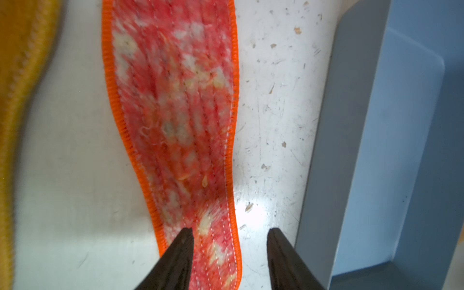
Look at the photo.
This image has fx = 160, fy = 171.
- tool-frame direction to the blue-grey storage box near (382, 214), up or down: down
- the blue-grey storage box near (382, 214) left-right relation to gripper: right
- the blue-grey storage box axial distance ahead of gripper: 0.070 metres
